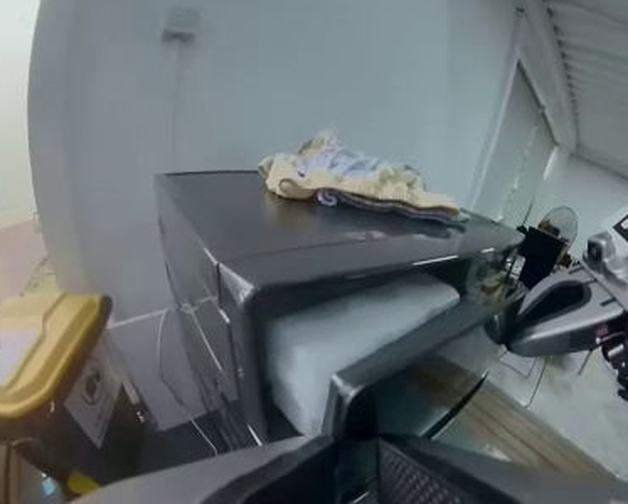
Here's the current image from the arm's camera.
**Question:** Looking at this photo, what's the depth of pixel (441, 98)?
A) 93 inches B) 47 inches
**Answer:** B

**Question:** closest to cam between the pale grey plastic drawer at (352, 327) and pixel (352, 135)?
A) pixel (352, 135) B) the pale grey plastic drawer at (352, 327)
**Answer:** B

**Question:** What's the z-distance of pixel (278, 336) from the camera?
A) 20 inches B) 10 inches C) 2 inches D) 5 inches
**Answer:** D

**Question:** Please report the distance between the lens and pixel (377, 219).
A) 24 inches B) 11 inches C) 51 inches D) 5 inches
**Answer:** B

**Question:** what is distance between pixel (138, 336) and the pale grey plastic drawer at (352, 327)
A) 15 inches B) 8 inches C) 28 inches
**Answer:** C

